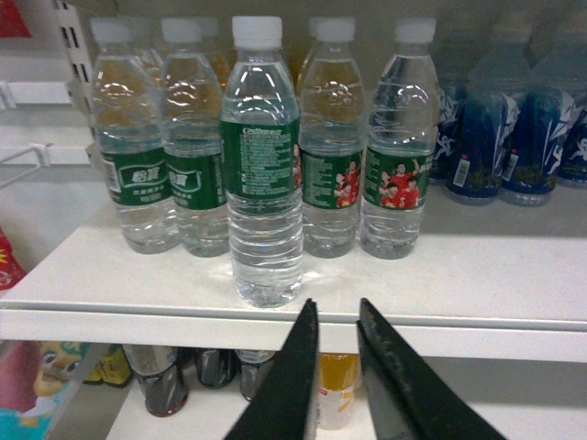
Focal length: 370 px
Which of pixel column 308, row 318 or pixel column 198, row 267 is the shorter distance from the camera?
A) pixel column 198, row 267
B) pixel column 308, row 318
B)
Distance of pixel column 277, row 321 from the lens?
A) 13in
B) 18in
A)
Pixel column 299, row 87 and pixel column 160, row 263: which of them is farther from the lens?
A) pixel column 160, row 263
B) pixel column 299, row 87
A)
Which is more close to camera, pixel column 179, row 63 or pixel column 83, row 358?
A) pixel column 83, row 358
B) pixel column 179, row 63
B)
